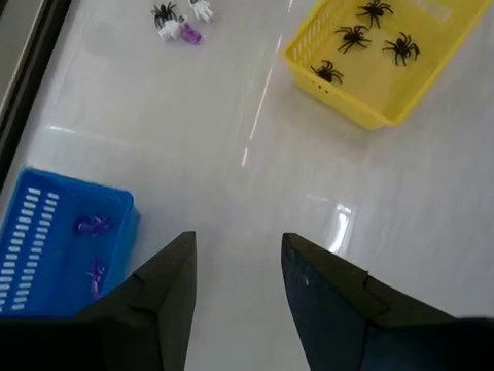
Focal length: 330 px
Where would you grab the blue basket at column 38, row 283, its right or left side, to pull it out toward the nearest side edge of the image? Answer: left
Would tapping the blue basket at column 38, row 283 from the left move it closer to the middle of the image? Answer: yes
